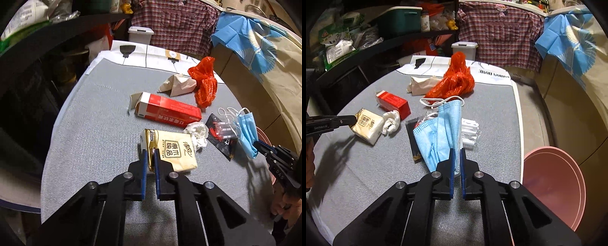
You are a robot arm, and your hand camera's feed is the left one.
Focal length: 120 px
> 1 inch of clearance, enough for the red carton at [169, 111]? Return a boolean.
False
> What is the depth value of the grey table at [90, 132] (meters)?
Approximately 0.154 meters.
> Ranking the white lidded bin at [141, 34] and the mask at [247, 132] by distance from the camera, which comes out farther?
the white lidded bin
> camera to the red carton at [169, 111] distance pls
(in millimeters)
The camera is 180 millimeters from the red carton at [169, 111].
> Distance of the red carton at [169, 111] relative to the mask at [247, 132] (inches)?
Around 6.3 inches, point to point.
